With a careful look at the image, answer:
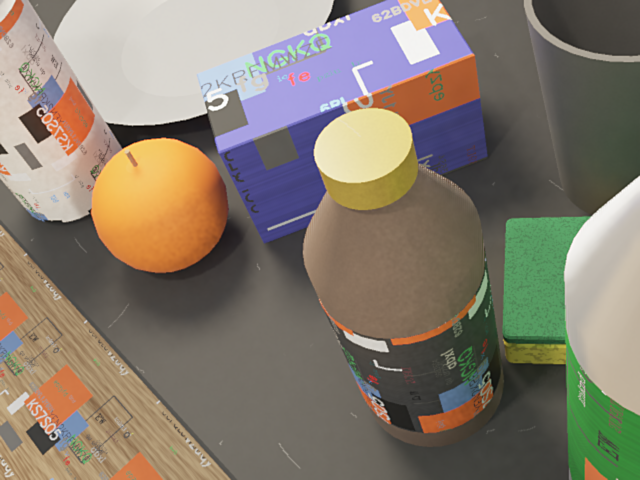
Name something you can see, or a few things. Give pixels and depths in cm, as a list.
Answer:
- box (333,81): 39.7 cm

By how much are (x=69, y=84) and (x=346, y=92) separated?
15.4 centimetres

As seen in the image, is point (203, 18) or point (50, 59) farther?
point (203, 18)

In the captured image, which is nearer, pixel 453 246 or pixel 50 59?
pixel 453 246

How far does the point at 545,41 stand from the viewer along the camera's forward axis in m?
0.324

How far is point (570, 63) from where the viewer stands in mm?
321

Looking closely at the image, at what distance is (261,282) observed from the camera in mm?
430

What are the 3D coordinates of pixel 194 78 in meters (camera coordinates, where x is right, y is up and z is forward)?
(-0.080, 0.104, 0.535)

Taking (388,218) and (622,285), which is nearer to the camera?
(622,285)

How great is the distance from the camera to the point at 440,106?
40.4 centimetres

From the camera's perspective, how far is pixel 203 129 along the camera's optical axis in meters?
0.510

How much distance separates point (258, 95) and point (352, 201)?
16.8cm

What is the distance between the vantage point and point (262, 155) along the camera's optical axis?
1.300 ft

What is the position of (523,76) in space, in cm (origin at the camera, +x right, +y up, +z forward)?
(11.5, 9.2, 47.1)

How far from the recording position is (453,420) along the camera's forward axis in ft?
1.108

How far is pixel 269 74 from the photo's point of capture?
412 mm

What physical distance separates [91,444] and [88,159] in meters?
0.923
